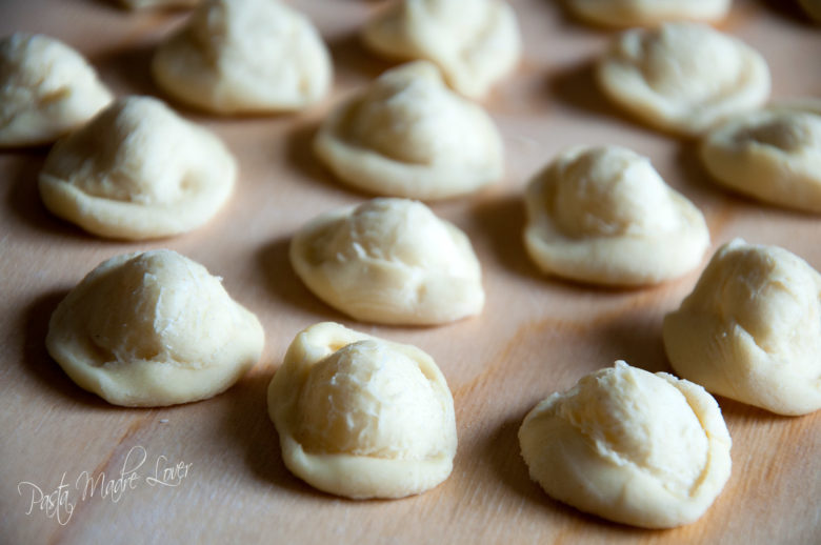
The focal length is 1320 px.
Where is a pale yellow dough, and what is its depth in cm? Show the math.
Location: (153, 331)
Opposite edges: (49, 325), (262, 338)
Size in the image = sqrt((262 - 49)^2 + (338 - 325)^2) = 213 px
Physical size: about 2.0 cm
Distance from the camera = focal length * physical size / size in the image = 1320 * 2.0 / 213 = 12.4 cm
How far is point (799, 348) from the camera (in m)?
0.126
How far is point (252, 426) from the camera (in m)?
0.123
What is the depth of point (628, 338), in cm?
13.5
